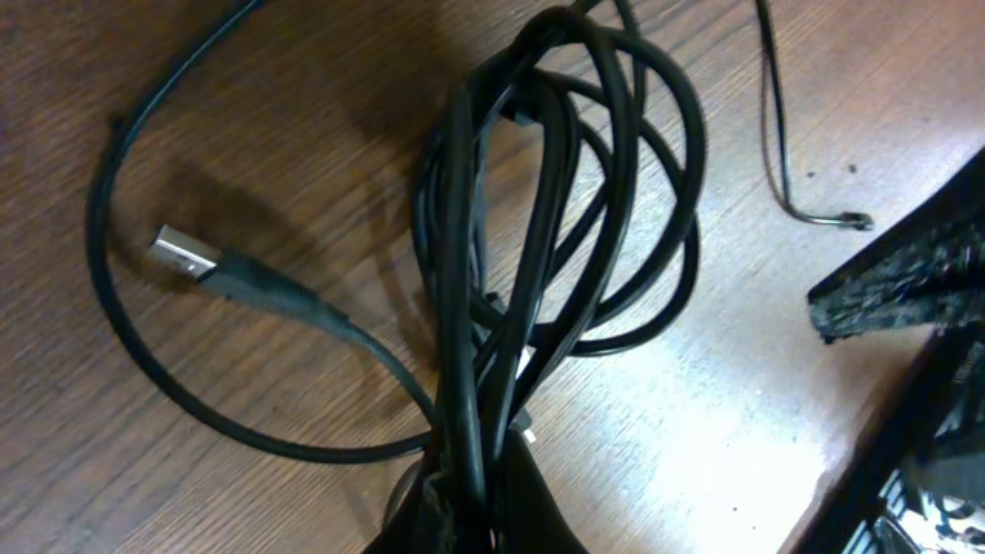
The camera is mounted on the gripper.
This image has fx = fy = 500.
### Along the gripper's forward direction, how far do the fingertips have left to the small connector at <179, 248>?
Looks like 3.9 cm.

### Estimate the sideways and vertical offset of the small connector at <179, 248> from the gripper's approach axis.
Move 7.5 cm to the left and 2.6 cm up.

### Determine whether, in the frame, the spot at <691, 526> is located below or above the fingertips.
The spot at <691, 526> appears below the fingertips in the frame.

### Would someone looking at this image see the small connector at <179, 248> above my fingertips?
Yes.

